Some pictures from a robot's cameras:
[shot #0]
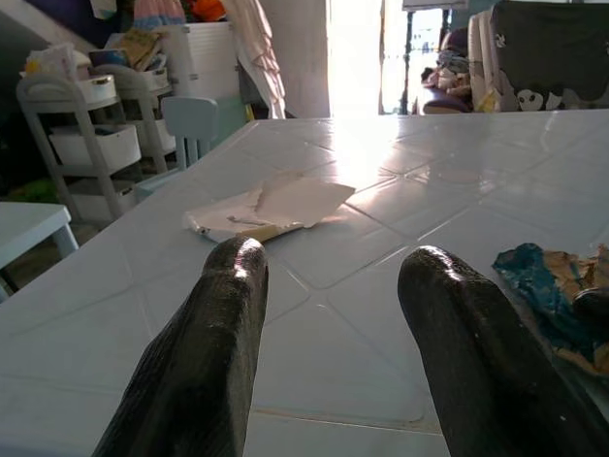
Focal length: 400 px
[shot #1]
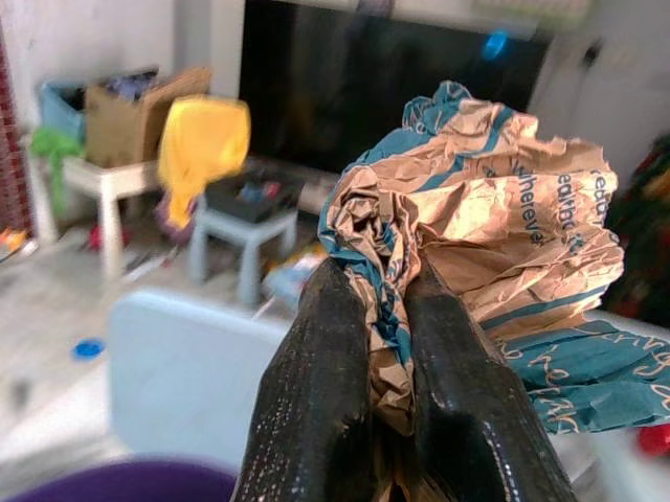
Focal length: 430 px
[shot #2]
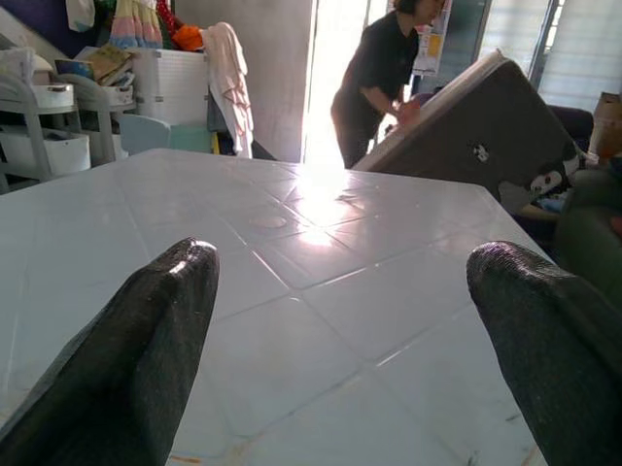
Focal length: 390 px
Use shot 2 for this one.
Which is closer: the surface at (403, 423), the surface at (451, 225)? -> The surface at (403, 423)
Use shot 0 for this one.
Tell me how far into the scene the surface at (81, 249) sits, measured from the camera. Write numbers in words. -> Three hundred ninety-one millimetres
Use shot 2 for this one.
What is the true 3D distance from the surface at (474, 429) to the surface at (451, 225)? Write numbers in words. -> Three hundred eighty-eight millimetres
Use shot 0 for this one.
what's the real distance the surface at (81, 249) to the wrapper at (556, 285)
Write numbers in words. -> Four hundred ten millimetres
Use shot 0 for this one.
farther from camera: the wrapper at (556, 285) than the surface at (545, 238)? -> No
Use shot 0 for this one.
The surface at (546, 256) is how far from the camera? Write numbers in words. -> Two hundred ninety millimetres
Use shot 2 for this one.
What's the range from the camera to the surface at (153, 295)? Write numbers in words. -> Seventy millimetres
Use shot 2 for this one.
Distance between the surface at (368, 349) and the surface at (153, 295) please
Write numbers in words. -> Two hundred sixty millimetres
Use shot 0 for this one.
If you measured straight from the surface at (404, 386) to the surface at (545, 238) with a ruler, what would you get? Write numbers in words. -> Two hundred ten millimetres
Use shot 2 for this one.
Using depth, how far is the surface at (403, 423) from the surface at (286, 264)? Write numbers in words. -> Two hundred twenty-two millimetres
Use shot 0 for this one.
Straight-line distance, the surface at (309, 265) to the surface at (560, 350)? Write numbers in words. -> One hundred seventy-nine millimetres
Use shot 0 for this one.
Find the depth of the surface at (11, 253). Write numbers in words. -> One thousand thirty-four millimetres
